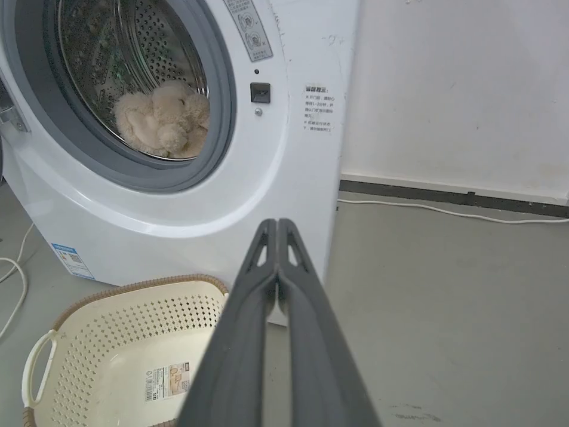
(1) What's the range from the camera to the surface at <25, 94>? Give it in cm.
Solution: 39.7
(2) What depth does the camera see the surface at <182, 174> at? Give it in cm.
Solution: 42.0
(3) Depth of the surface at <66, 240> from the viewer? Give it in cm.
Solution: 58.5
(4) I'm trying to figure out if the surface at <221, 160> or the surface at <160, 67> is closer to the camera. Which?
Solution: surface at <221, 160>
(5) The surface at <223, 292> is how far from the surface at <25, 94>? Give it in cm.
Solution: 42.7
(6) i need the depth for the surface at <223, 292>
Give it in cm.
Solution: 50.1
